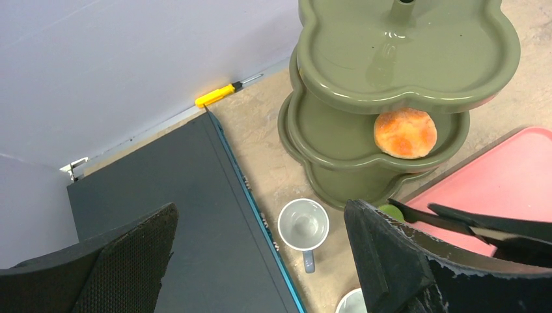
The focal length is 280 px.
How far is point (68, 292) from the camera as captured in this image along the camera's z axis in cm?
6.9

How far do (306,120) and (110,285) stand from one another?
0.986ft

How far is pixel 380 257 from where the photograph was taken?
0.10 meters

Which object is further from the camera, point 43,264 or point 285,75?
point 285,75

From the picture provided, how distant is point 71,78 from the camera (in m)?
0.41

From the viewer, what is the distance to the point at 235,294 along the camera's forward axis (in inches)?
15.87

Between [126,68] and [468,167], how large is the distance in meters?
0.56

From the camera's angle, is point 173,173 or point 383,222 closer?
point 383,222

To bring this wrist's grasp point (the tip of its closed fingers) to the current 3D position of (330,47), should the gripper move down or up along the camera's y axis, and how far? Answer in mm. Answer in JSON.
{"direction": "up", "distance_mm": 127}

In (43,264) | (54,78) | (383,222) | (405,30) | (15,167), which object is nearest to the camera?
(43,264)

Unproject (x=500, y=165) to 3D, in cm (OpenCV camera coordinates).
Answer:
(34.9, 1.0, 43.7)

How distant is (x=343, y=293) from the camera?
42.2 centimetres

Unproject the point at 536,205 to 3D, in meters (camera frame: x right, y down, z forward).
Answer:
(0.384, 0.069, 0.416)

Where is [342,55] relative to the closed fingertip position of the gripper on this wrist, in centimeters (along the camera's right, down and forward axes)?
(6.4, -11.9, 10.5)

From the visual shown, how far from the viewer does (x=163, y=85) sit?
1.633 ft

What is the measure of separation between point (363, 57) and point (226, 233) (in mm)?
314

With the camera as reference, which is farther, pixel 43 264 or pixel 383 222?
pixel 383 222

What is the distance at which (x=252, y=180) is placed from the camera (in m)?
0.49

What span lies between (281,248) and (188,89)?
1.109 ft

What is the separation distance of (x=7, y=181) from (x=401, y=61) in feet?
2.00

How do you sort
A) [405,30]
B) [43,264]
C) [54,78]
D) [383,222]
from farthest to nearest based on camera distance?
[54,78]
[405,30]
[383,222]
[43,264]

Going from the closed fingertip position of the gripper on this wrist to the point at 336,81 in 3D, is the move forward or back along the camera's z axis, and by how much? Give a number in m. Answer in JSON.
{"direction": "forward", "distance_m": 0.092}

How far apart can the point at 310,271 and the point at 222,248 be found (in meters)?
0.14

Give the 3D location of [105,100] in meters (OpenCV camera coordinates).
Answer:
(-0.298, -0.100, 0.472)

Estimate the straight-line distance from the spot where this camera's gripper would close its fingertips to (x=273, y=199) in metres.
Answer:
0.33

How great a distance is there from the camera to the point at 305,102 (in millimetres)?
366

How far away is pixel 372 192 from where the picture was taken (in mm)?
448
